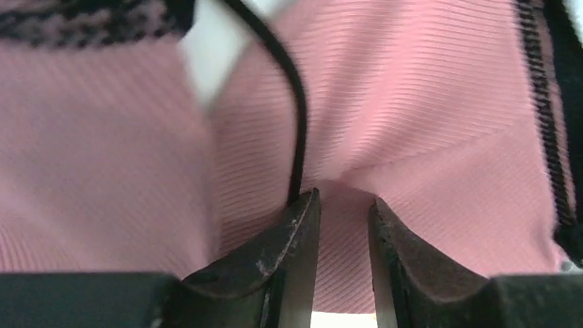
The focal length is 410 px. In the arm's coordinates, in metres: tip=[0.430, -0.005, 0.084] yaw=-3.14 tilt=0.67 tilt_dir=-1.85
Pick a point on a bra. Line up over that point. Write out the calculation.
Bra: at (426, 110)
Spot straight below the gripper: (341, 203)
Error right in the image: about 0.028 m
Error up in the image: about 0.035 m
Image right, in the arm's axes = (cos(yaw), sin(yaw)) = (cos(-3.14), sin(-3.14)) = (-1.000, -0.002)
Image up, in the arm's axes = (-sin(yaw), cos(yaw)) = (0.002, -1.000)
Move = error right * image right + error up * image up = 0.028 * (-1.000, -0.002) + 0.035 * (0.002, -1.000) = (-0.028, -0.035) m
New position = tip + move = (0.430, -0.005) + (-0.028, -0.035) = (0.402, -0.040) m
Length of the move = sqrt((-0.028)^2 + (-0.035)^2) = 0.045 m
Lined up before moving (within 0.02 m)? 0.045 >= 0.02, so no
